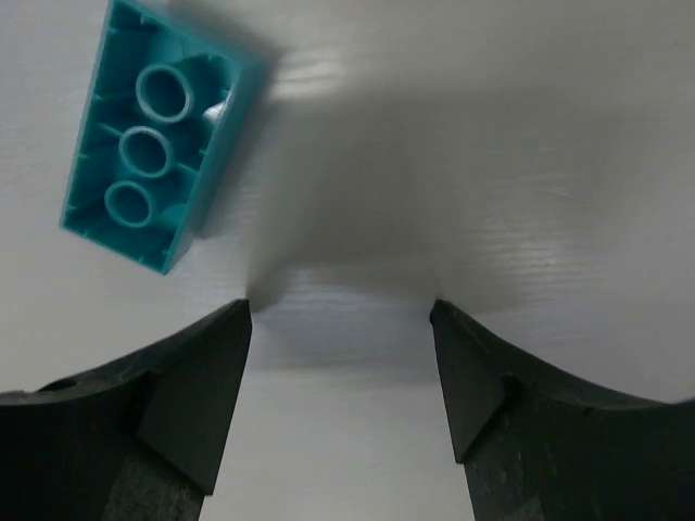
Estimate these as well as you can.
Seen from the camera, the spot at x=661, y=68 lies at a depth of 111 millimetres.
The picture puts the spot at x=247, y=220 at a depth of 138 millimetres.
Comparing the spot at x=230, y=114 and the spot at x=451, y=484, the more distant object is the spot at x=451, y=484.
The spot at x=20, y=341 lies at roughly 168 millimetres from the camera.
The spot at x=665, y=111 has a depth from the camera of 116 millimetres.
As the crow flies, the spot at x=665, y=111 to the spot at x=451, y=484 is 165 millimetres.
